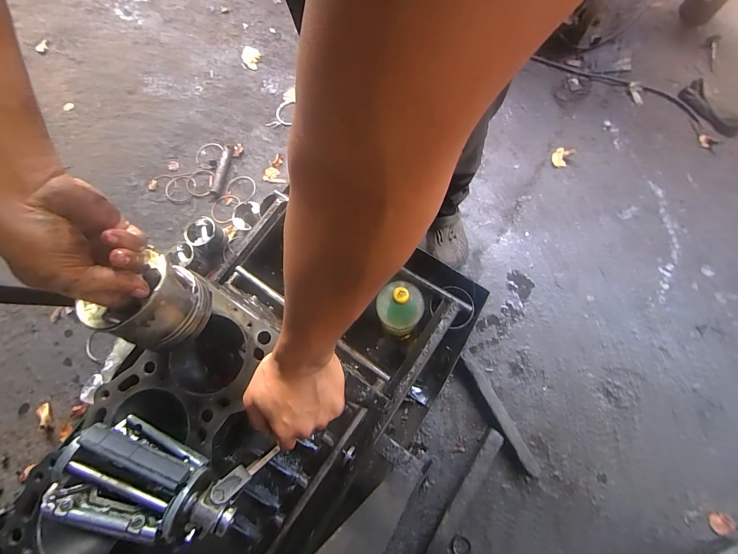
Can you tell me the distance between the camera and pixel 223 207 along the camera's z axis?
1.054 meters

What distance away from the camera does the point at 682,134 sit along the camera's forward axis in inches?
40.29

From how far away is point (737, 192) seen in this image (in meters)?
0.930

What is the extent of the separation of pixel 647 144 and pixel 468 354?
89.6 cm

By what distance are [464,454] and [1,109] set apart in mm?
942

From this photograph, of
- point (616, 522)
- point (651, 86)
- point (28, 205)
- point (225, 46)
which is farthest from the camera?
point (225, 46)

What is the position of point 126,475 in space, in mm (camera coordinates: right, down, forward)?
(-231, 189, 315)

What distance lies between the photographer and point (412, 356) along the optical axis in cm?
73.7

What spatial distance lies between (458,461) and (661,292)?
0.703m

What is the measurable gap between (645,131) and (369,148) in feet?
4.363

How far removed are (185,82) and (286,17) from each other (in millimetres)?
460

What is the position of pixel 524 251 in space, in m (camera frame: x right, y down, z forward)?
(0.446, -0.074, 0.949)

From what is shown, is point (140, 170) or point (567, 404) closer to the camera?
point (567, 404)

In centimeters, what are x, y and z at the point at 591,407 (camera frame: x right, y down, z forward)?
(55.7, 32.6, 82.8)

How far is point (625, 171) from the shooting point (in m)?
1.000

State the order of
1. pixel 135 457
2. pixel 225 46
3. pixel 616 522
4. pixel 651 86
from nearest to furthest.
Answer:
pixel 135 457 < pixel 616 522 < pixel 651 86 < pixel 225 46

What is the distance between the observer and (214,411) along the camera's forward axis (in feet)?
1.229

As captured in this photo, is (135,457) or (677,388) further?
(677,388)

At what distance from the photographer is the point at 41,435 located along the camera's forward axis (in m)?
0.904

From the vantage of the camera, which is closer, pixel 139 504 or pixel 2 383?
pixel 139 504

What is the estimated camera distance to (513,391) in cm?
85.2

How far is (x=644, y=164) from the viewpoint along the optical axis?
1.008 m

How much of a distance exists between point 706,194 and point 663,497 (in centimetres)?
81.6
